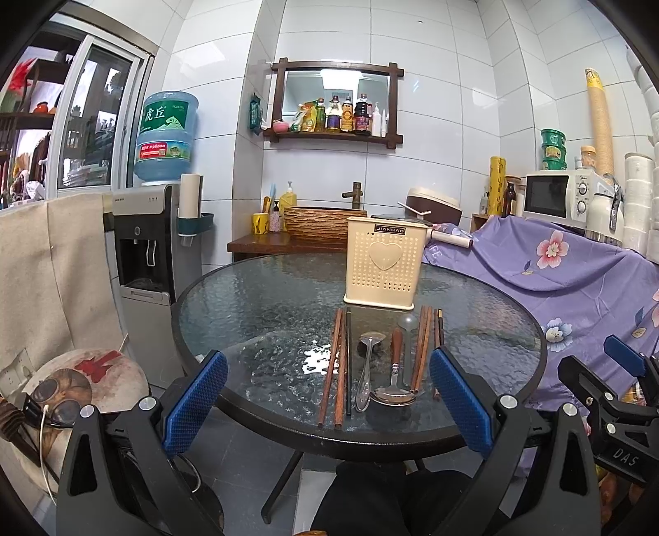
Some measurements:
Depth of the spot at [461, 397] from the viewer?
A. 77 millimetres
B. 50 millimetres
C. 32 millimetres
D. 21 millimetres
A. 77 millimetres

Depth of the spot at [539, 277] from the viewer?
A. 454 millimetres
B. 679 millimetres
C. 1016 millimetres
B. 679 millimetres

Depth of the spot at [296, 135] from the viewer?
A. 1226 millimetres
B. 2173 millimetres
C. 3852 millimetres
A. 1226 millimetres

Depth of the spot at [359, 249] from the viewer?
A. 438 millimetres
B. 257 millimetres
A. 438 millimetres

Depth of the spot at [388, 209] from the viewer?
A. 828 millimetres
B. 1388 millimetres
B. 1388 millimetres

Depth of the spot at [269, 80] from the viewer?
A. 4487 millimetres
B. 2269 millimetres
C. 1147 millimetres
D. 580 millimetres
C. 1147 millimetres

